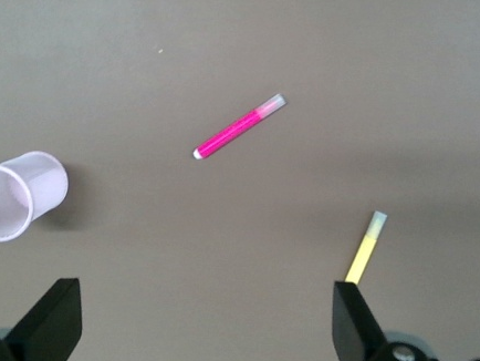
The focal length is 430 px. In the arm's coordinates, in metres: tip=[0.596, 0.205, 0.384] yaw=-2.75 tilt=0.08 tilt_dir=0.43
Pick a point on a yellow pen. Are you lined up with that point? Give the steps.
Yellow pen: pixel (364, 246)
Spot straight below the gripper: (251, 144)
Gap right in the image ≈ 0.146 m
Gap up in the image ≈ -0.134 m
Image right, in the arm's axes = (cos(yaw), sin(yaw)) = (cos(-2.75), sin(-2.75)) = (-0.924, -0.382)
Image up, in the arm's axes = (-sin(yaw), cos(yaw)) = (0.382, -0.924)
Move = gap right · image right + gap up · image up = 0.146 · (-0.924, -0.382) + (-0.134) · (0.382, -0.924) = (-0.186, 0.068) m
New position = tip + move = (0.596, 0.205) + (-0.186, 0.068) = (0.410, 0.273) m
Distance to move = √((-0.186)² + 0.068²) = 0.198 m
Lined up (within 0.02 m)? 0.198 ≥ 0.02, so no
